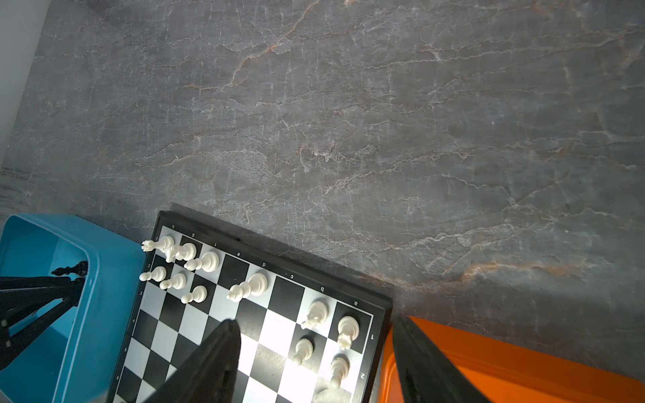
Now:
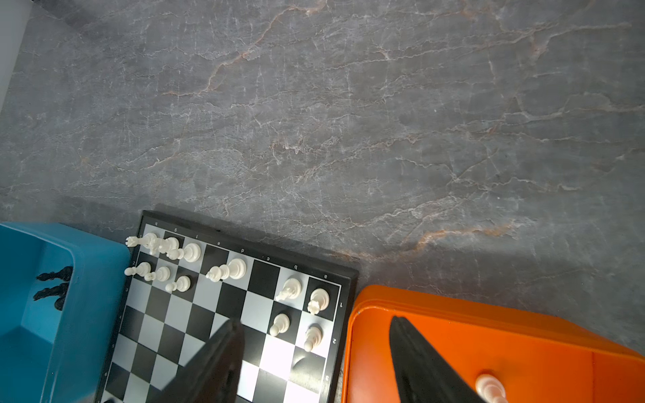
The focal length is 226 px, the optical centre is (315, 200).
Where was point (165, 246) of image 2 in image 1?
[182, 253]
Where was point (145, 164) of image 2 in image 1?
[163, 161]
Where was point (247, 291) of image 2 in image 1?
[267, 309]
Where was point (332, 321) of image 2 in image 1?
[360, 354]
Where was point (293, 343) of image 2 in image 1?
[316, 372]
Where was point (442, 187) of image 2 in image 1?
[497, 213]
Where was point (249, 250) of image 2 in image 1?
[271, 265]
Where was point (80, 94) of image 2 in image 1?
[99, 82]
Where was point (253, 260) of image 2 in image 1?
[275, 276]
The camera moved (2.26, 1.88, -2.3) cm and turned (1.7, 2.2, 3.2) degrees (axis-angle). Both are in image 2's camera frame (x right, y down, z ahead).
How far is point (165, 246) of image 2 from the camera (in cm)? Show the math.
Match in image 1: (182, 253)
Lens distortion: small
With the camera's turn undone = (182, 253) rotated by (-1.7, -2.2, -3.2) degrees = (172, 269)
Shift in y = 269 - 246 = 23 px
Pixels from centre = 269 - 200 = 69 px
Depth = (focal length × move down - pixels from centre × move ahead) / shift = (226 × 1.88 - 69 × (-2.3)) / 23 = (424.88 - (-158.7)) / 23 = 583.58 / 23 = 25.4 cm
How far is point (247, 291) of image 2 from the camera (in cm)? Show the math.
Match in image 1: (267, 309)
Lens distortion: small, but non-square pixels can throw off triangulation
Depth by eye ≈ 23.9 cm
